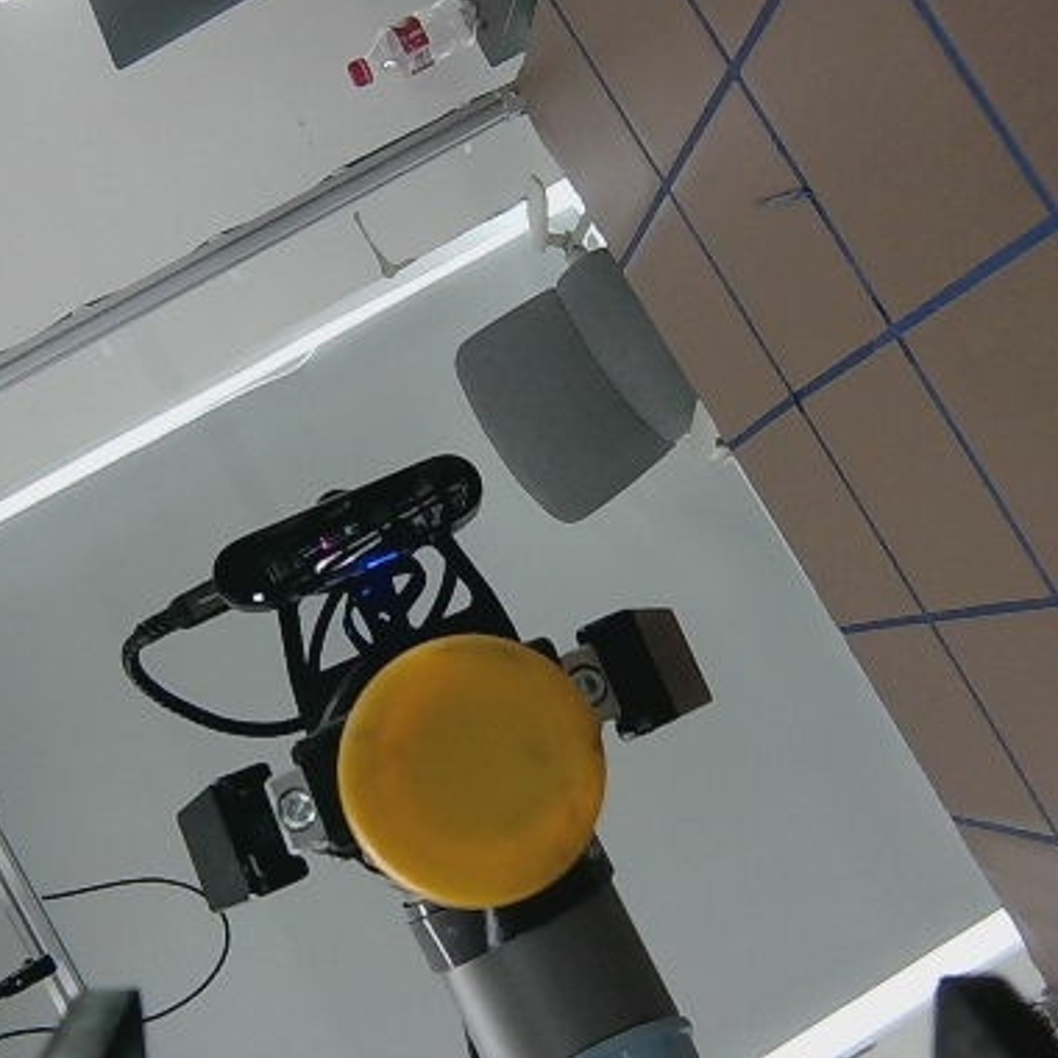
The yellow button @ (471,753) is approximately 3.9 centimetres in width.
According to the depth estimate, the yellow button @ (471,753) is 19.0 centimetres from the camera.
